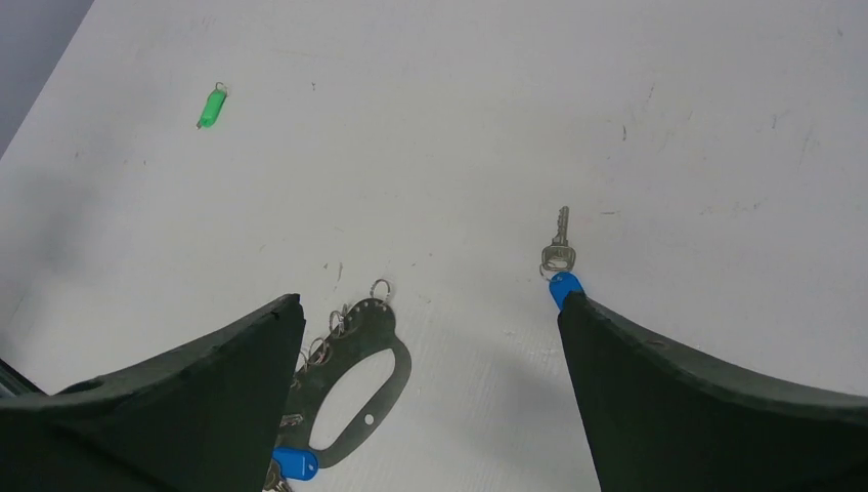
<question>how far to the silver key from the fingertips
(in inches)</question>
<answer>Distance from the fingertips to the silver key: 8.4 inches.</answer>
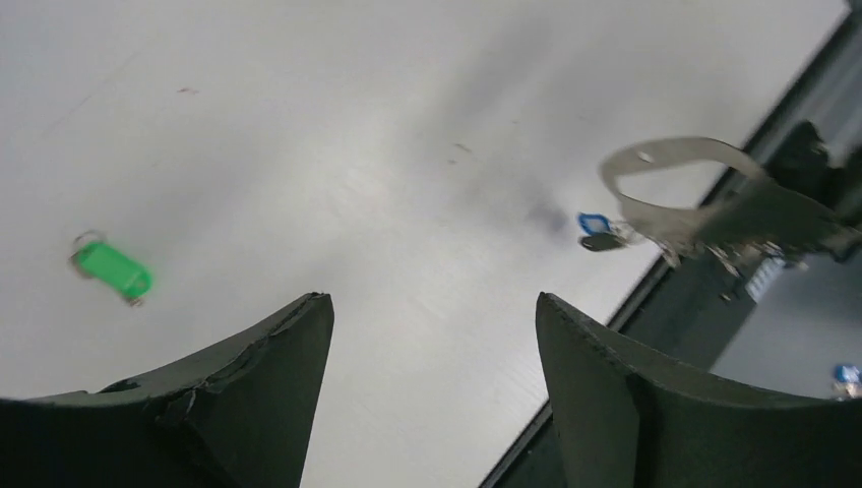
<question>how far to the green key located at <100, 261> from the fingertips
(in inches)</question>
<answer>Distance from the fingertips to the green key located at <100, 261>: 11.0 inches.</answer>
